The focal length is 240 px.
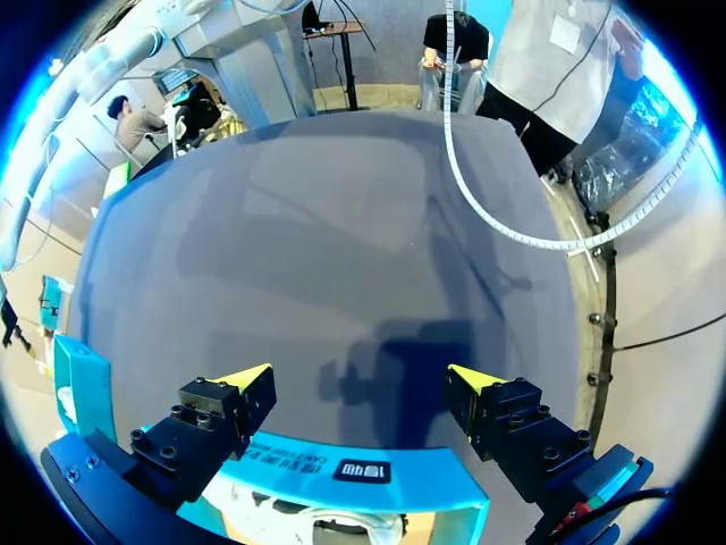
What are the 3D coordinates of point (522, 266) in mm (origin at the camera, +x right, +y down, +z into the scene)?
(249, -18, 311)

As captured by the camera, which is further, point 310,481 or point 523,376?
point 523,376

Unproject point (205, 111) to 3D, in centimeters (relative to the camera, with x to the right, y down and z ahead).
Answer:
(-168.9, -180.3, 172.0)

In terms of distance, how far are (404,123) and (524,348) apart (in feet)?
1.584

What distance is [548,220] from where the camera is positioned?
331 mm

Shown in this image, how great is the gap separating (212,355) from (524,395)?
395 mm

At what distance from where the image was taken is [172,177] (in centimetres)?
48.8

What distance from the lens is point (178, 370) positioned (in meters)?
0.309

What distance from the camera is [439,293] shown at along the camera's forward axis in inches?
12.32

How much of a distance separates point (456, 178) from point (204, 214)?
1.629ft

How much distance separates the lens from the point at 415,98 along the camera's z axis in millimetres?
1618

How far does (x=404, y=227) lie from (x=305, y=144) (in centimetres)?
28.7

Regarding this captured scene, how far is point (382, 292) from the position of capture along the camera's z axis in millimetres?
321

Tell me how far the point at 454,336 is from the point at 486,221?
0.190 metres

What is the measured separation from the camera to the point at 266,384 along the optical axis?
10.0 cm

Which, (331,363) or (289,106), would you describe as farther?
(289,106)

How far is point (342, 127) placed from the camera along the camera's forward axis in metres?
0.447

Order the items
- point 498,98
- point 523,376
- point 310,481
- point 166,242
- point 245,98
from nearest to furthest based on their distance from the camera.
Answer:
point 310,481
point 523,376
point 166,242
point 498,98
point 245,98

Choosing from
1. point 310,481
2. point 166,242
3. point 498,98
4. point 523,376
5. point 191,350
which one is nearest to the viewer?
point 310,481

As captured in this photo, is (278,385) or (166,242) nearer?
(278,385)

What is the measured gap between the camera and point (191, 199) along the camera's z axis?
43.6 cm

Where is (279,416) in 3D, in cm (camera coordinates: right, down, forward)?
(-11.2, 19.0, 27.8)

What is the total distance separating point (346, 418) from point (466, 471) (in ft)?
0.540
